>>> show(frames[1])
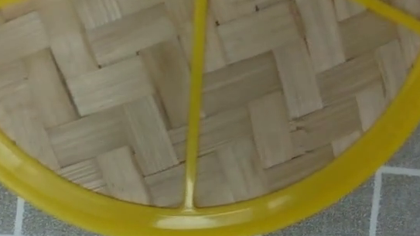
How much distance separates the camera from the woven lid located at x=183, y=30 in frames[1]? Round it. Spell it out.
Ten inches.
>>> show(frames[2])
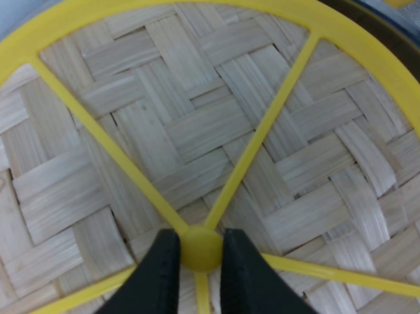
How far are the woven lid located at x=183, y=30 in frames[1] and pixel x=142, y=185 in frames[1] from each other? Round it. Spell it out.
Two inches.
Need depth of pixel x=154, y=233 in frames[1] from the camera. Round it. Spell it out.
Ten inches.
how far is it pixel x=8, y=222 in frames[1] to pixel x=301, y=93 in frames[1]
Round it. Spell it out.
Five inches.
